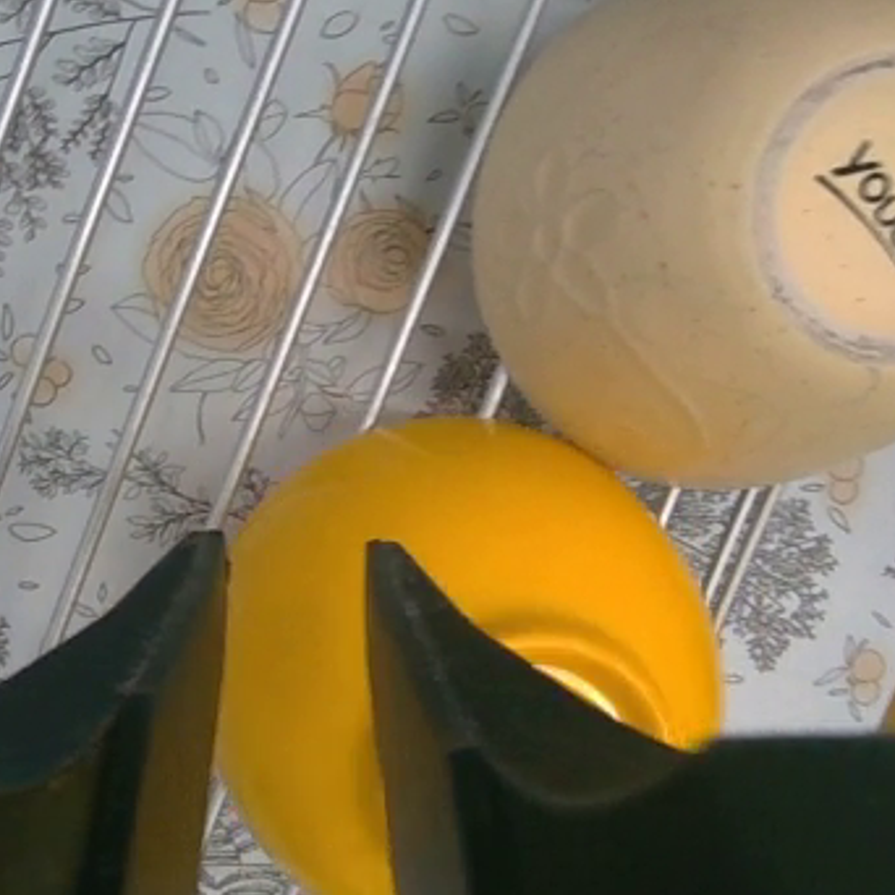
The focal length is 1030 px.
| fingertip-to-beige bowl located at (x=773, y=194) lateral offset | 0.07 meters to the right |
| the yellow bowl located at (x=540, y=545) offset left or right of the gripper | 0.04 meters to the right |
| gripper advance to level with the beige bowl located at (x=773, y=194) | 0.05 meters |
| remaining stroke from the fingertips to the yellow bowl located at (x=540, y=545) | 0.01 meters |
